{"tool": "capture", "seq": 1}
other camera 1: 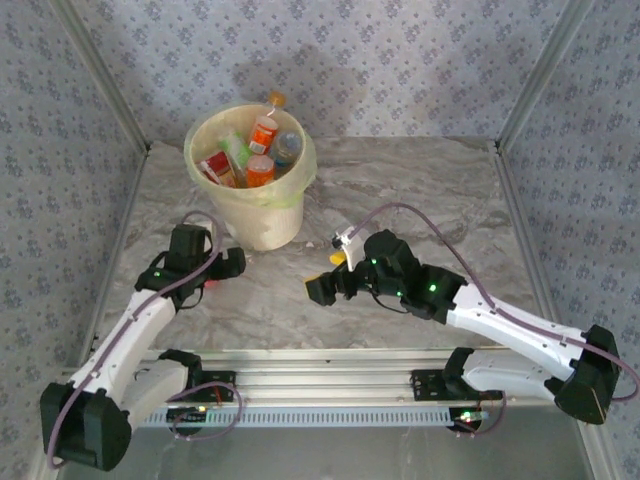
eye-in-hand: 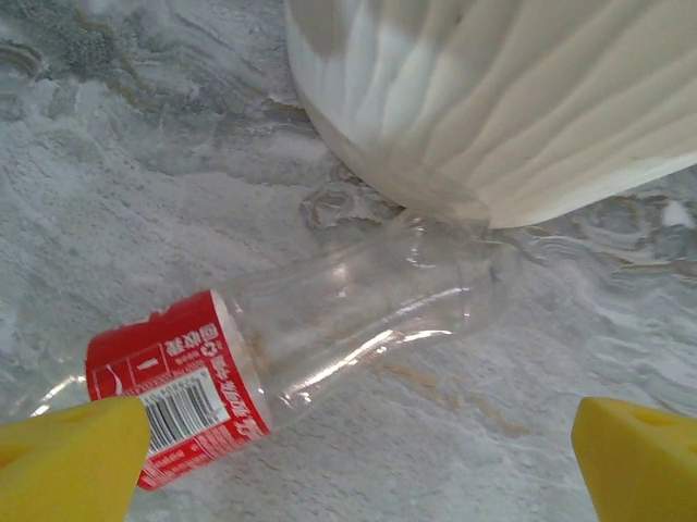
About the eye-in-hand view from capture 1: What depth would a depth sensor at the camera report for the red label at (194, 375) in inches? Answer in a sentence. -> From where the picture was taken, the red label at (194, 375) is about 5.4 in away.
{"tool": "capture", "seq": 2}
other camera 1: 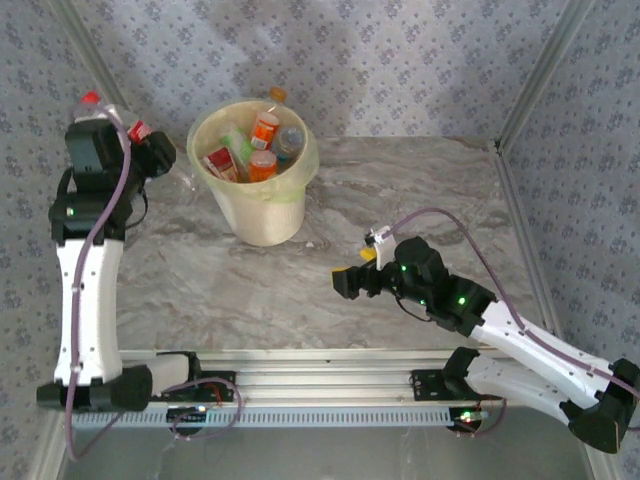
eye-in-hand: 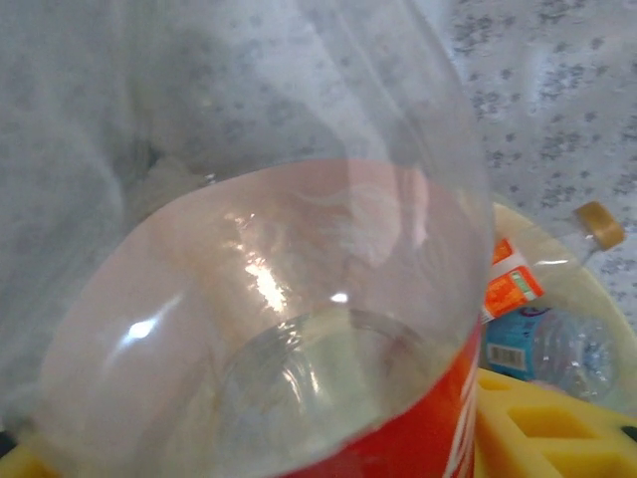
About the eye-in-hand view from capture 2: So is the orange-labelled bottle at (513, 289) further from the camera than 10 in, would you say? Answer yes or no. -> Yes.
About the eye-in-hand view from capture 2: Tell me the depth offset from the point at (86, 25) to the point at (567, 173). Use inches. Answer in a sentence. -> The depth offset of the point at (567, 173) relative to the point at (86, 25) is 4.4 in.
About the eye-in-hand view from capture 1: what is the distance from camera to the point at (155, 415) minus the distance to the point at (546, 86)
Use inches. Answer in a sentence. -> Along the optical axis, the point at (155, 415) is offset behind the point at (546, 86) by 0.9 in.
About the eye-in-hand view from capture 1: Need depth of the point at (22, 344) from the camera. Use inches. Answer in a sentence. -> The scene depth at the point at (22, 344) is 7.4 in.
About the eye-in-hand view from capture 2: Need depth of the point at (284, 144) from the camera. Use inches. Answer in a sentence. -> The range from the camera to the point at (284, 144) is 23.4 in.
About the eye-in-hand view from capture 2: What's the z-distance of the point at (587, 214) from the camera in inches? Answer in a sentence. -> The picture puts the point at (587, 214) at a depth of 12.4 in.
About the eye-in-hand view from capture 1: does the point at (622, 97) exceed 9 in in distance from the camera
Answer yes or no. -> No.
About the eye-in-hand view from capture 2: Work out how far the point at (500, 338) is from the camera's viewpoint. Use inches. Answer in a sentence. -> The estimated depth of the point at (500, 338) from the camera is 13.5 in.
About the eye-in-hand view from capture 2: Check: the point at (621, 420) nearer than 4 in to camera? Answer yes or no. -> Yes.
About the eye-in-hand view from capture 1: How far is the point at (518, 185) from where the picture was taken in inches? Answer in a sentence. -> The point at (518, 185) has a depth from the camera of 6.6 in.
